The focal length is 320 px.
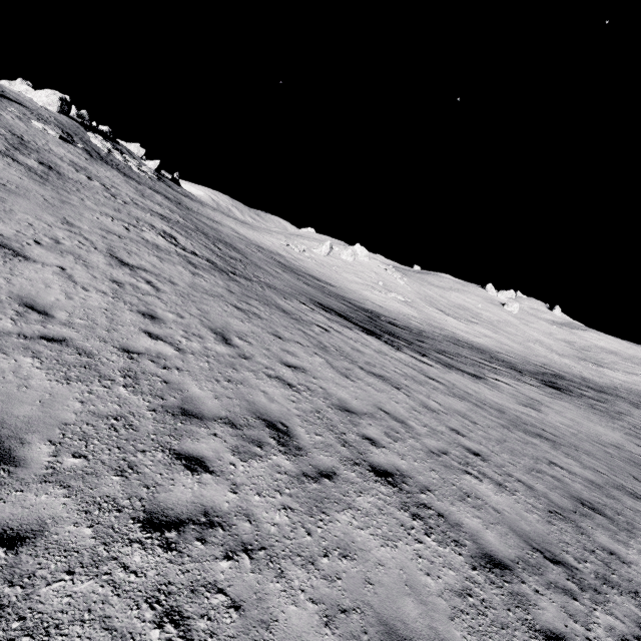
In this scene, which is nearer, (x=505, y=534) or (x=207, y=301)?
(x=505, y=534)

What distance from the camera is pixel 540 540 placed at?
6.45 meters

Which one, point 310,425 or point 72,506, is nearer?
point 72,506

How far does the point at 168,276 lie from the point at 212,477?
9572 mm

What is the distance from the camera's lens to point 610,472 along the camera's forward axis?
40.1 ft

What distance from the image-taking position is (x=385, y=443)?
7621 mm

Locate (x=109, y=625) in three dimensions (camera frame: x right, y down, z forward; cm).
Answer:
(-186, 269, 283)

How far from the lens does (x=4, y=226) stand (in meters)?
10.1

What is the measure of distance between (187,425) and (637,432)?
29470 millimetres

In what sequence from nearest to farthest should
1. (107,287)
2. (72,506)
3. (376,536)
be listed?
(72,506)
(376,536)
(107,287)

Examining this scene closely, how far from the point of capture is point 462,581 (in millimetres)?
4758

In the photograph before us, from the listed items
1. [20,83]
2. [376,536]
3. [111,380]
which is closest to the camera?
[376,536]

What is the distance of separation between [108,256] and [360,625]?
12634 millimetres

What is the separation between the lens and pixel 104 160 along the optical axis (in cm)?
3353

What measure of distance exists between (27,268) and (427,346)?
22.5m

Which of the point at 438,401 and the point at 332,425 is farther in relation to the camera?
the point at 438,401

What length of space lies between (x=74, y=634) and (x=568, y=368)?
195 ft

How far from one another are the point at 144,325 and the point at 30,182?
13988 millimetres

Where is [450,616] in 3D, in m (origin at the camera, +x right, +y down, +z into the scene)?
(1.69, 3.85, 4.17)

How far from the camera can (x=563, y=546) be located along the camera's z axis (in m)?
6.58

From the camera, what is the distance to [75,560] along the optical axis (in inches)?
124

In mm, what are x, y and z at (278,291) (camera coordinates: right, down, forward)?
(-2389, -1641, 18422)

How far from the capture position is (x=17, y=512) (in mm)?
3346
